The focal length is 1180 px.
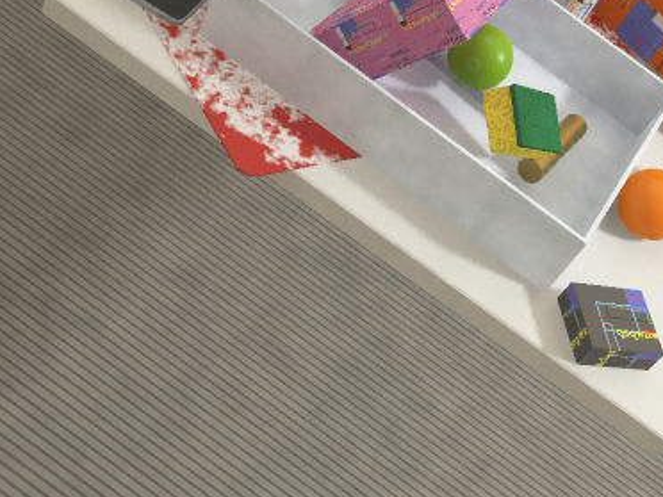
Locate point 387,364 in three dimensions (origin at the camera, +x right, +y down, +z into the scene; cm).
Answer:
(9.1, 18.5, 190.2)

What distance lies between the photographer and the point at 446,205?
1062mm

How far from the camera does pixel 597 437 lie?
1.972m

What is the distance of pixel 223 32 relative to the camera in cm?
108.2

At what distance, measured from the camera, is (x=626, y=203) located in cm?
113.3

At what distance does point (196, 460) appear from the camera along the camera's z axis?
1.675 metres

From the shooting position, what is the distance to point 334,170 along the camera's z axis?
3.472 ft

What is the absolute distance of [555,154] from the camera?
1.145m

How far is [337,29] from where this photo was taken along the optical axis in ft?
3.433

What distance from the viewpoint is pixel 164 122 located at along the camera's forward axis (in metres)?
2.044
